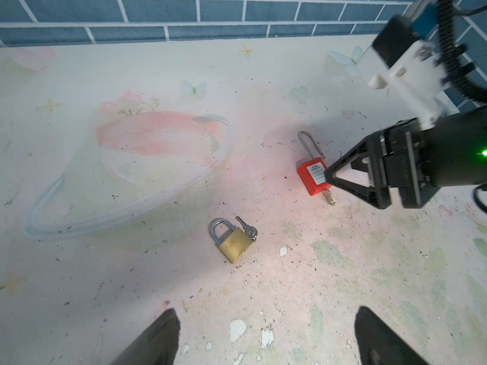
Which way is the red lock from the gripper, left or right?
right
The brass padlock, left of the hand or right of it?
left
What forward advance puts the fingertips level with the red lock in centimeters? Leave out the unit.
23.1
